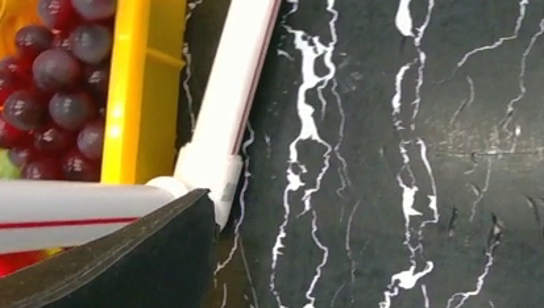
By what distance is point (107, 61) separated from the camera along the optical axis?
0.31 m

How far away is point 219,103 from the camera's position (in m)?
0.32

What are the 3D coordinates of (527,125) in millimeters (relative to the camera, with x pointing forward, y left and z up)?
(269, -128, 14)

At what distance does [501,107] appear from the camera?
275 mm

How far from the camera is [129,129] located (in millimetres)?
297

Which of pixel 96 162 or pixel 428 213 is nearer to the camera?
pixel 428 213

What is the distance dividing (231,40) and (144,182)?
0.09 m

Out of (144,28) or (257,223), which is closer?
(144,28)

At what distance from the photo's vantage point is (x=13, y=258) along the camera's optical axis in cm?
33.4

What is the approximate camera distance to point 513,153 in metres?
0.27

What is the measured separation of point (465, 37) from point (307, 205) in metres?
0.12

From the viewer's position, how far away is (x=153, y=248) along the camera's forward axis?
11.7 centimetres

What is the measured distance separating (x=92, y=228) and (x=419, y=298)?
0.512 ft

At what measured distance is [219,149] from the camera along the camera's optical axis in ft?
1.02

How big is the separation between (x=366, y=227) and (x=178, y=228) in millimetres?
186

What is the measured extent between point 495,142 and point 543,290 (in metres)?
0.08

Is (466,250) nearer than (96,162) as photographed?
Yes

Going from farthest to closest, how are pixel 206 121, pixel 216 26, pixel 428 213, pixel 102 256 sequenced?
pixel 216 26, pixel 206 121, pixel 428 213, pixel 102 256

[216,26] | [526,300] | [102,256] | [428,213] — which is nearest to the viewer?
[102,256]

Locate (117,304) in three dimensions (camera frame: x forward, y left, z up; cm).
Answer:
(10.3, 2.5, -2.5)

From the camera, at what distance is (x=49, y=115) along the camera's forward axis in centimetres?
31.3

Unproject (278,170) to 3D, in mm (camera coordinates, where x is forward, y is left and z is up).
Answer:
(326, -5, -9)
